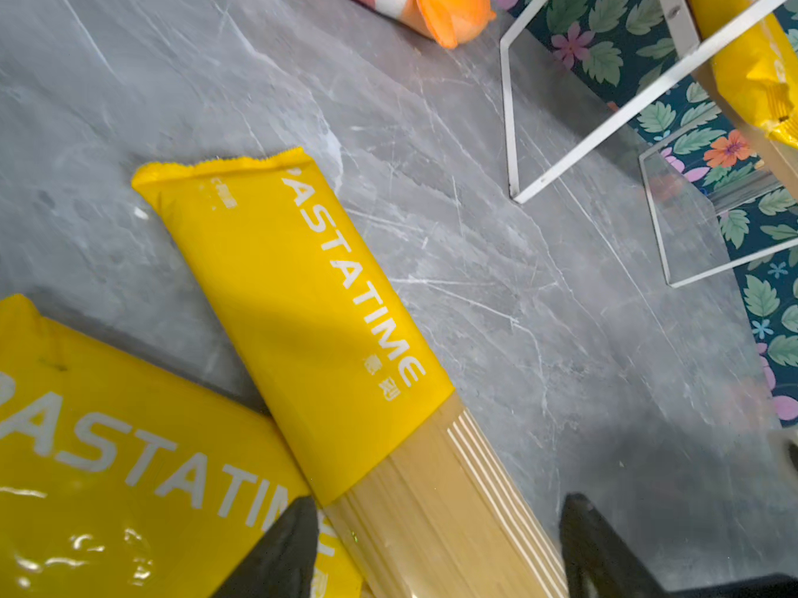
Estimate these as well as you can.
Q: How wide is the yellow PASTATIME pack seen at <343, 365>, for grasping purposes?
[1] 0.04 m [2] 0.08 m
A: 2
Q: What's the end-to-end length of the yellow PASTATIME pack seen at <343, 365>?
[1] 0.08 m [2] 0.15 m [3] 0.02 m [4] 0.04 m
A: 2
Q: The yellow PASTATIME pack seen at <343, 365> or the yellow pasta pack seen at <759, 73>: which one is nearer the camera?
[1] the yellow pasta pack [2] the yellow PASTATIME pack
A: 2
